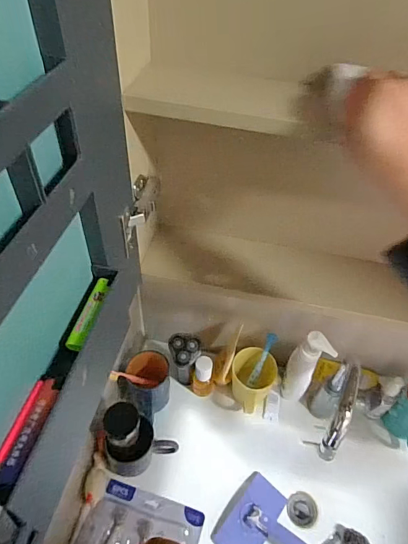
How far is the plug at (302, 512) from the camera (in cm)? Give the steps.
Edges: (302, 491), (302, 528)
Physical span: about 7.7 cm
Span in the image = 528 - 491 = 37 px
Focal length: about 390 px
Distance = focal length * physical span / span in the image = 390 * 7.7 / 37 = 81.2 cm
